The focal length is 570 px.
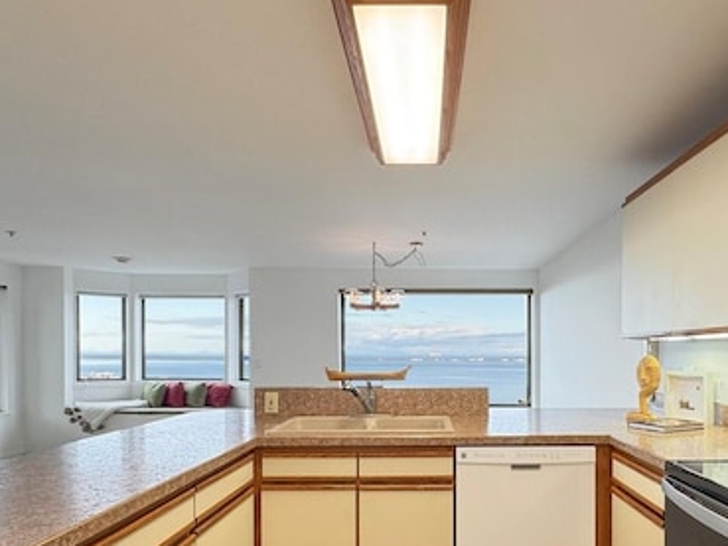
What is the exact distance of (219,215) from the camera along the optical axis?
4781mm

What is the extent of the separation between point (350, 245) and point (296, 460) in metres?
3.78

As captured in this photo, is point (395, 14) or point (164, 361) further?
point (164, 361)

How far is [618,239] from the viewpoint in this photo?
419 cm

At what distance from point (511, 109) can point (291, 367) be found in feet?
19.6

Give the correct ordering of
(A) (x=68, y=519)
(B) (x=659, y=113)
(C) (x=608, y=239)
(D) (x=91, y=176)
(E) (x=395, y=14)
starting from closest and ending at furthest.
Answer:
(A) (x=68, y=519) < (E) (x=395, y=14) < (B) (x=659, y=113) < (D) (x=91, y=176) < (C) (x=608, y=239)

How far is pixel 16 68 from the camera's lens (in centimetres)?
233

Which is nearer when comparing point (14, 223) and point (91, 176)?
point (91, 176)

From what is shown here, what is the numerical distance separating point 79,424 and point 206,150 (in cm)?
598

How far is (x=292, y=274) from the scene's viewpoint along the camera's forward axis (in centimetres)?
800

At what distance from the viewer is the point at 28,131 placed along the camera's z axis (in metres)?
2.99

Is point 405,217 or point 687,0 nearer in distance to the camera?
point 687,0

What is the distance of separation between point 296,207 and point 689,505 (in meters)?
3.50

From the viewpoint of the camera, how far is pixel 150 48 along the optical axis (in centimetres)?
214

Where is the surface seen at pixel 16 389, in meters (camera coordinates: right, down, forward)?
(-4.45, 1.57, 7.76)

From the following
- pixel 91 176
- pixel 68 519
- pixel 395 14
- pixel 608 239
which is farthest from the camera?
pixel 608 239

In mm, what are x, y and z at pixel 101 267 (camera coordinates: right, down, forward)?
(-3430, -11, 8044)

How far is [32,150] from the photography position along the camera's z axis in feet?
10.8

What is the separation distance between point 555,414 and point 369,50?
81.3 inches

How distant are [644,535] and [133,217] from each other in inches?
172

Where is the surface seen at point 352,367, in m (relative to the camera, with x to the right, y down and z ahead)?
(-0.14, 1.39, 8.11)

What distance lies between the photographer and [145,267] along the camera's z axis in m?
7.98

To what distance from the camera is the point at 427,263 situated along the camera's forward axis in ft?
24.0
